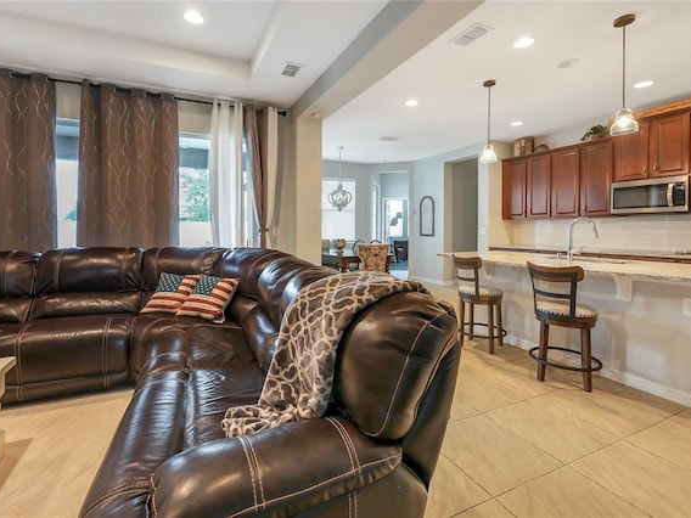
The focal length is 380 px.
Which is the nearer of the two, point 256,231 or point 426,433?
point 426,433

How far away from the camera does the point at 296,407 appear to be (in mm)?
1191

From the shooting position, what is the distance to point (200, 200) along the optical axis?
4.51m

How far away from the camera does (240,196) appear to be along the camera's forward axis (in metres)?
4.42

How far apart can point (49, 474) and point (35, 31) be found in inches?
131

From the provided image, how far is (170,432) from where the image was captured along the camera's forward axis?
1308mm

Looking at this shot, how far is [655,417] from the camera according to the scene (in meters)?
2.26

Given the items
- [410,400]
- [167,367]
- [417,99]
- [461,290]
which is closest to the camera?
[410,400]

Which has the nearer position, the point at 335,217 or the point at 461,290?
the point at 461,290

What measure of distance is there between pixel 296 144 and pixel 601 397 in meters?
3.81

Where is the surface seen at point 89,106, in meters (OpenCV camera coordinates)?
(-2.51, -1.50, 3.84)

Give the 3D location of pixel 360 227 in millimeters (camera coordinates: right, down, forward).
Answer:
(386, -763, 9336)

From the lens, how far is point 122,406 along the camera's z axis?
2.51 m

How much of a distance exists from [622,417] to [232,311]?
2.73 metres

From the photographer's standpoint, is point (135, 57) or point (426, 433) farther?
point (135, 57)

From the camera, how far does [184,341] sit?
236 centimetres

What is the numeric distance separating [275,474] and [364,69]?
3029 millimetres

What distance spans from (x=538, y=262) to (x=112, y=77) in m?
4.40

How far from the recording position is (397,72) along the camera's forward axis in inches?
145

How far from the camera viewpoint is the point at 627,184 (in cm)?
456

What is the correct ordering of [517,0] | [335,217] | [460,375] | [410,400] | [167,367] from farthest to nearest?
[335,217] > [460,375] > [517,0] > [167,367] > [410,400]

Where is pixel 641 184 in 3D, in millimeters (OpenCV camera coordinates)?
(3536, -893, 4413)

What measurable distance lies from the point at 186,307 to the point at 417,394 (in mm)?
2452
